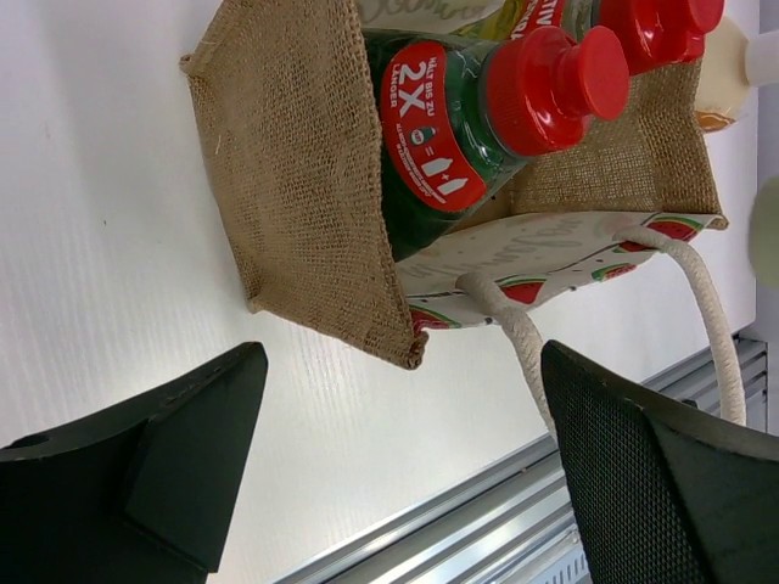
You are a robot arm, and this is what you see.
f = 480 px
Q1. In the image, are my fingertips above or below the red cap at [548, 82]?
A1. below

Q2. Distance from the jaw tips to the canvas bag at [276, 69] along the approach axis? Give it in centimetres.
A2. 8.6 centimetres

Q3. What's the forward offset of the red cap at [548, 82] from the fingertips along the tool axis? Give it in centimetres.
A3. 2.8 centimetres

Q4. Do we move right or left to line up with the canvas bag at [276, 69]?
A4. left

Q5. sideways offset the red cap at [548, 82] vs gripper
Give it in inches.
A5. 1.4 inches to the right

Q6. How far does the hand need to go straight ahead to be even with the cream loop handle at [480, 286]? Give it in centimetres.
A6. 3.7 centimetres

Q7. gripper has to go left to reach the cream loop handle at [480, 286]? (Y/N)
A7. N

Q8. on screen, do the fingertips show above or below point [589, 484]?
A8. above

